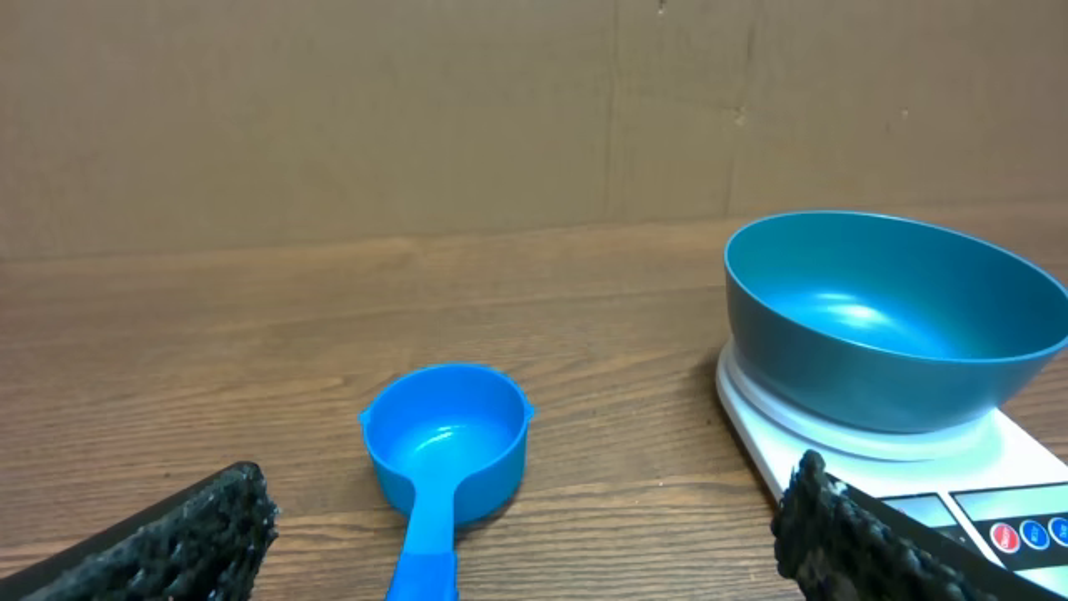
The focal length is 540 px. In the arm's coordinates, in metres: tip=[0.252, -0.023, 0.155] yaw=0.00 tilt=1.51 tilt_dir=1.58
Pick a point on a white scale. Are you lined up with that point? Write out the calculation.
White scale: pixel (973, 478)
Spot straight below the gripper: below the picture
Gap right in the picture: about 0.226 m
Gap up in the picture: about 0.131 m
Picture right, in the arm's axes = (cos(yaw), sin(yaw)) = (cos(0.00), sin(0.00)) = (1.000, 0.000)
Picture up, in the arm's axes = (-sin(yaw), cos(yaw)) = (0.000, 1.000)
Move = gap right * picture right + gap up * picture up = 0.226 * (1.000, 0.000) + 0.131 * (0.000, 1.000) = (0.226, 0.131) m
Goal = tip + move = (0.252, -0.023) + (0.226, 0.131) = (0.478, 0.108) m
Distance to move = sqrt(0.226^2 + 0.131^2) = 0.261 m
Lined up (within 0.02 m)? 0.261 >= 0.02, so no
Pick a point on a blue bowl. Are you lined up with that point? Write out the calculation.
Blue bowl: pixel (898, 324)
Spot straight below the gripper: below the picture
Gap right in the picture: about 0.239 m
Gap up in the picture: about 0.236 m
Picture right, in the arm's axes = (cos(yaw), sin(yaw)) = (cos(0.00), sin(0.00)) = (1.000, 0.000)
Picture up, in the arm's axes = (-sin(yaw), cos(yaw)) = (0.000, 1.000)
Move = gap right * picture right + gap up * picture up = 0.239 * (1.000, 0.000) + 0.236 * (0.000, 1.000) = (0.239, 0.236) m
Goal = tip + move = (0.252, -0.023) + (0.239, 0.236) = (0.491, 0.213) m
Distance to move = sqrt(0.239^2 + 0.236^2) = 0.336 m
Lined up (within 0.02 m)? 0.336 >= 0.02, so no
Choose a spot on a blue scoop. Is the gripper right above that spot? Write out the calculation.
Blue scoop: pixel (446, 419)
Spot straight below the gripper: below the picture
Gap right in the picture: about -0.056 m
Gap up in the picture: about 0.184 m
Picture right, in the arm's axes = (cos(yaw), sin(yaw)) = (cos(0.00), sin(0.00)) = (1.000, 0.000)
Picture up, in the arm's axes = (-sin(yaw), cos(yaw)) = (0.000, 1.000)
Move = gap right * picture right + gap up * picture up = -0.056 * (1.000, 0.000) + 0.184 * (0.000, 1.000) = (-0.056, 0.184) m
Goal = tip + move = (0.252, -0.023) + (-0.056, 0.184) = (0.196, 0.161) m
Distance to move = sqrt((-0.056)^2 + 0.184^2) = 0.192 m
Lined up (within 0.02 m)? 0.192 >= 0.02, so no
